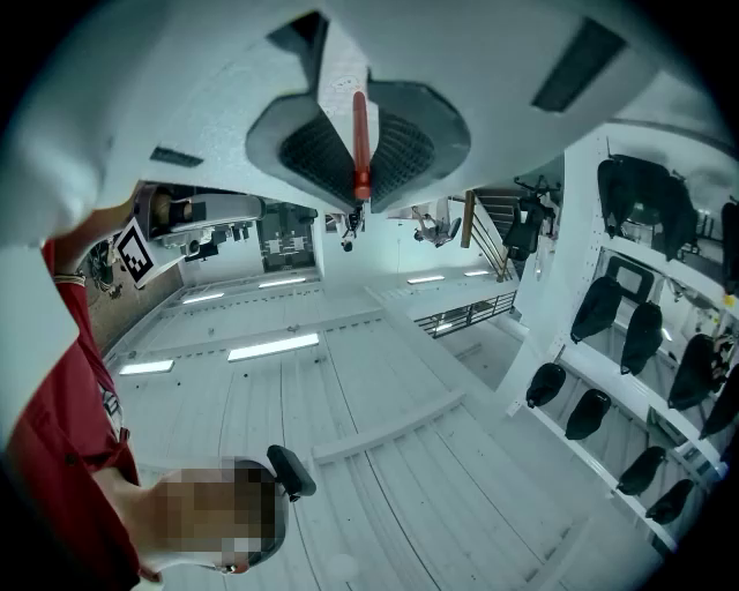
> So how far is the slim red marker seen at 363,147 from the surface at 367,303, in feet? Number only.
13.1
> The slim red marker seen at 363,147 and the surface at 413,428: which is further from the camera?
surface at 413,428
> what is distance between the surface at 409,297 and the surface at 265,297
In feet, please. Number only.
12.6
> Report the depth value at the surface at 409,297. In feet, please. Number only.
13.3
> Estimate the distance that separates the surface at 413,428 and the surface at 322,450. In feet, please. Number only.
2.9
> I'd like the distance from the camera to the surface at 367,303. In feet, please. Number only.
13.4
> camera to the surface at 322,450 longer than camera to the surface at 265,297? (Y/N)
N
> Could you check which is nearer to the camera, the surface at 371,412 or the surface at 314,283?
surface at 371,412
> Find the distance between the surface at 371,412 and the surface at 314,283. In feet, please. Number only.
12.6
